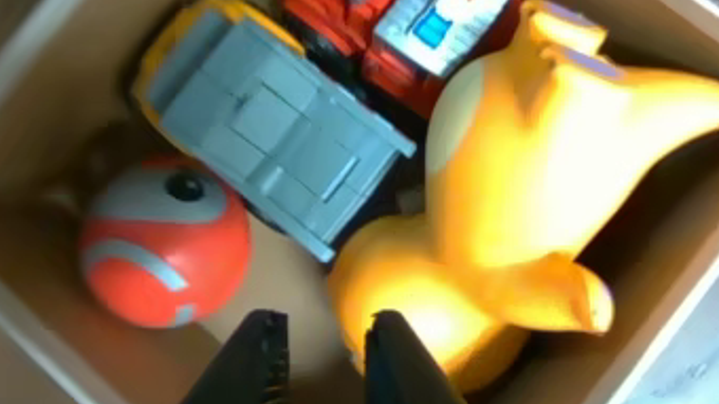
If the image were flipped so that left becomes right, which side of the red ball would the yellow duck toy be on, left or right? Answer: Left.
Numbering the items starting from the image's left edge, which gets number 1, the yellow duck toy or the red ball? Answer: The red ball.
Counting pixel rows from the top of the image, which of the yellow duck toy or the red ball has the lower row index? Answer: The yellow duck toy.
